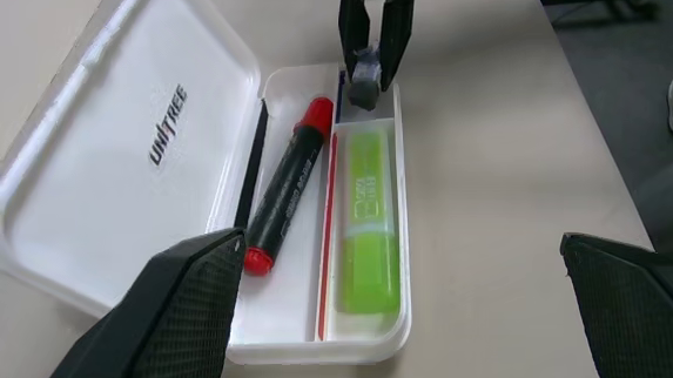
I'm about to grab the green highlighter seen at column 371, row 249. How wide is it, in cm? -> roughly 2.3 centimetres
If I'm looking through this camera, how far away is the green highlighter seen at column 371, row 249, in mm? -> Somewhere near 203 millimetres.
